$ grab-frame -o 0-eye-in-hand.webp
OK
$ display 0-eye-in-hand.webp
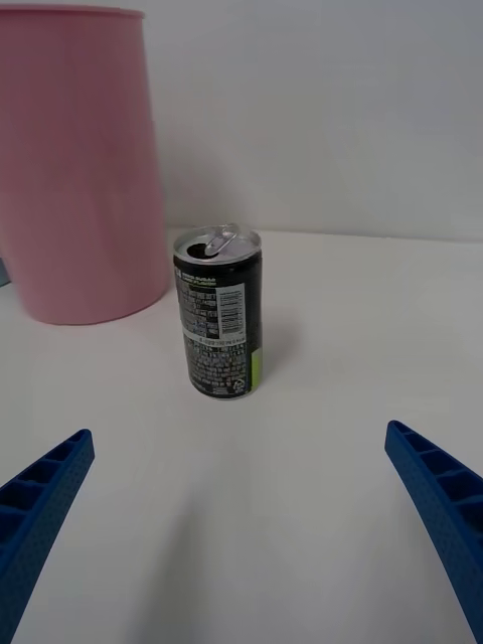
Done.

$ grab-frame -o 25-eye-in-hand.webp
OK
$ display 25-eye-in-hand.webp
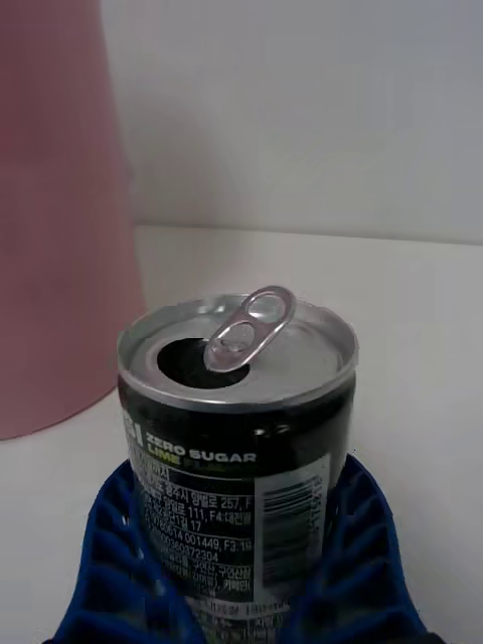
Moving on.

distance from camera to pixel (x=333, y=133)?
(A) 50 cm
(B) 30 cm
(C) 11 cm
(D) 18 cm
(B)

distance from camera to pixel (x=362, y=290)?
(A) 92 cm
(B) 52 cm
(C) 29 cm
(C)

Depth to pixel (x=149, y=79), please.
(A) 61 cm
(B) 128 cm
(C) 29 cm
(C)

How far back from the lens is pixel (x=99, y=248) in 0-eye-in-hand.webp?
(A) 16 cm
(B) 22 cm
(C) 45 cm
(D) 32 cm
(D)

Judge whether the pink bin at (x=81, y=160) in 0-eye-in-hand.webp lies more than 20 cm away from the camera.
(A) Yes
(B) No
(A)

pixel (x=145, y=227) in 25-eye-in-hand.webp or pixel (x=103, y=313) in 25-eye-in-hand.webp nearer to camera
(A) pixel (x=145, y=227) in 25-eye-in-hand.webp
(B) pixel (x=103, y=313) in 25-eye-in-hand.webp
(B)

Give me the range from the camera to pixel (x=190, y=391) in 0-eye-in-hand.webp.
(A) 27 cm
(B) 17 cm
(A)

